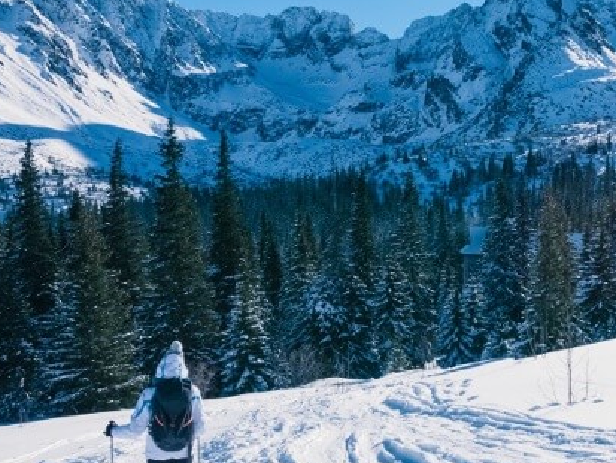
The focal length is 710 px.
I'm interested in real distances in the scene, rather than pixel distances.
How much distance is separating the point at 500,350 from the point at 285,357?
1396 centimetres

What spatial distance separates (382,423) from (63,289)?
26243 mm

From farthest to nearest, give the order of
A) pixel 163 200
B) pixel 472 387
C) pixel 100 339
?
1. pixel 163 200
2. pixel 100 339
3. pixel 472 387

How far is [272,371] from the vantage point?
130 feet

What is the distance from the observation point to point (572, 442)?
9.82 meters

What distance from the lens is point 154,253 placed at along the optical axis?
4367 cm

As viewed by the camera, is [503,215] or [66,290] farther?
[503,215]

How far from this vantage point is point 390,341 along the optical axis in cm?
4946

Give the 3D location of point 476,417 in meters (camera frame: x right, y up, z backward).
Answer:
(3.09, -3.36, -12.88)

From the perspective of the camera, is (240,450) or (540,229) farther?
(540,229)

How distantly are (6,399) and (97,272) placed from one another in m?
10.4

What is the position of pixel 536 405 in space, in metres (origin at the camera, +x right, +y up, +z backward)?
(4.19, -3.21, -12.77)

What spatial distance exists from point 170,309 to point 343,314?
486 inches

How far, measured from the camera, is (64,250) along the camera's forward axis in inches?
1671

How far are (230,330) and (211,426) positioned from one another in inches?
909

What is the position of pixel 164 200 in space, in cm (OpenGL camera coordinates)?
(-681, 174, -4122)

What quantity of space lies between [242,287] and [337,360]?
382 inches

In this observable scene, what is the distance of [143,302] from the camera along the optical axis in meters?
41.3

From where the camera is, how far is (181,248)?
39991 mm

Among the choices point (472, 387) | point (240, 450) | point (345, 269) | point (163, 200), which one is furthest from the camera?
point (345, 269)

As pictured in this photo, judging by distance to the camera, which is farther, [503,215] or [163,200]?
[503,215]

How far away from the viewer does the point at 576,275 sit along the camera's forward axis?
44.9m

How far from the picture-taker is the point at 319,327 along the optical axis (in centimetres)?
4841
